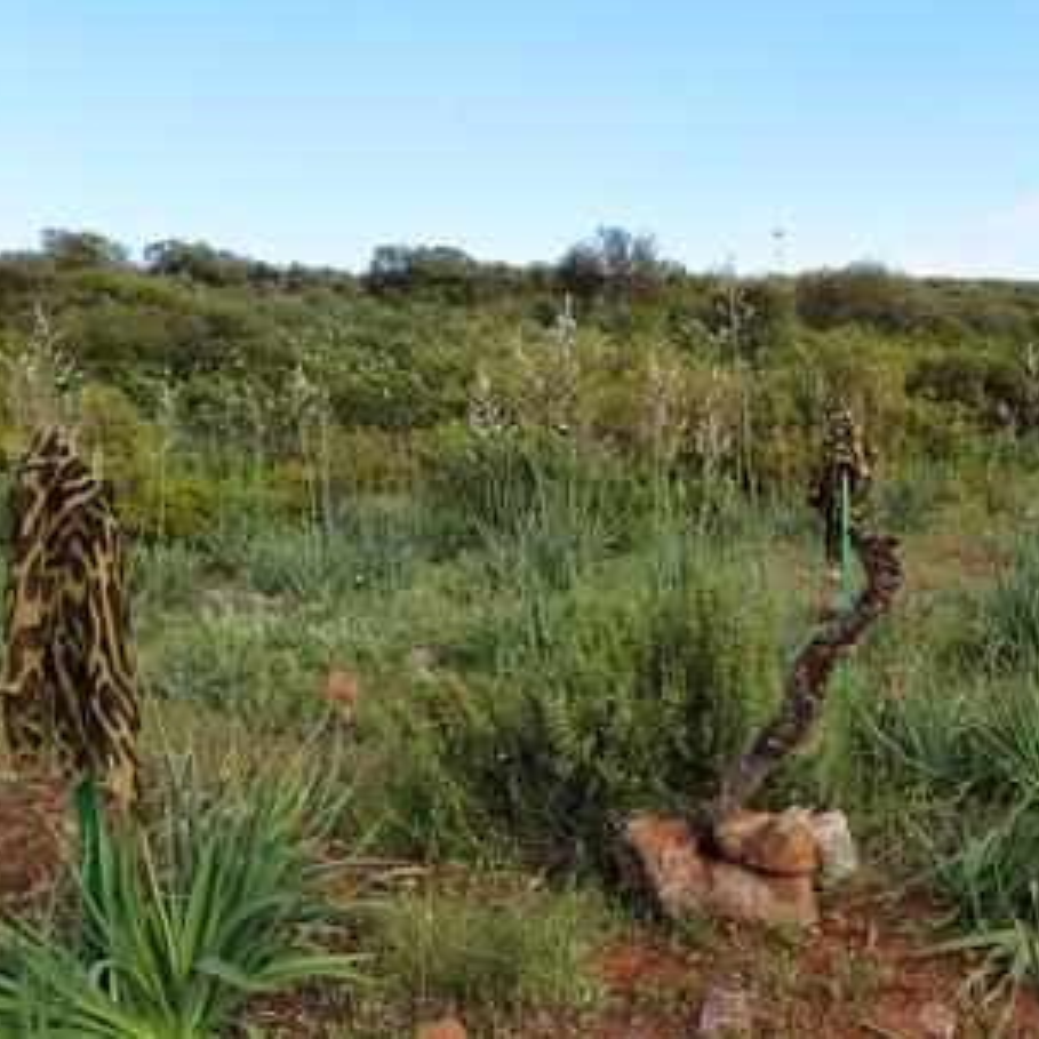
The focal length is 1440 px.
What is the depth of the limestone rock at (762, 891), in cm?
329.5
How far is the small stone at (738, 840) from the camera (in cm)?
332.0
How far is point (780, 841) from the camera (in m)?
3.27
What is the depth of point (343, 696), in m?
3.98
